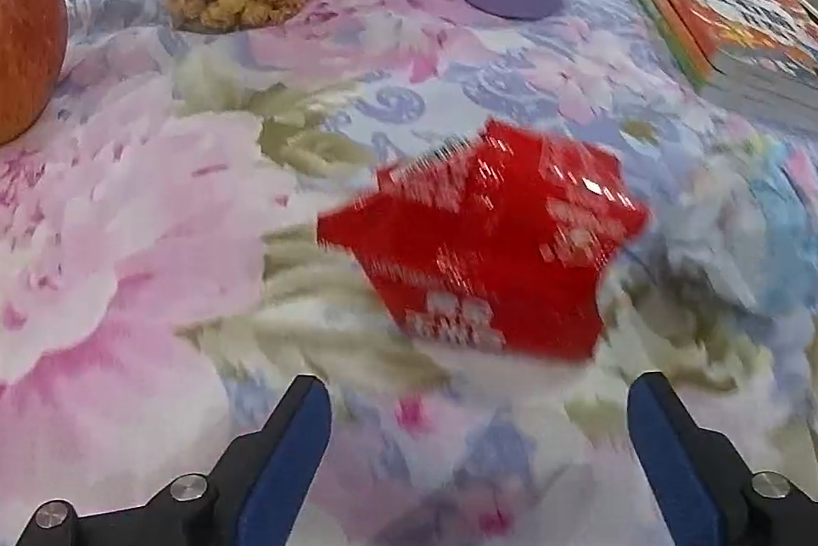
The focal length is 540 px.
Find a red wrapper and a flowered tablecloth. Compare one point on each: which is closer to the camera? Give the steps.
Red wrapper: pixel (484, 239), depth ≈ 12.7 cm
Flowered tablecloth: pixel (90, 261), depth ≈ 14.9 cm
Comparison: 12.7 < 14.9
Answer: red wrapper
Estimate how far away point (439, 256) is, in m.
0.129
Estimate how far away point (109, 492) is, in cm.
10.9
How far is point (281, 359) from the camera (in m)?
0.143
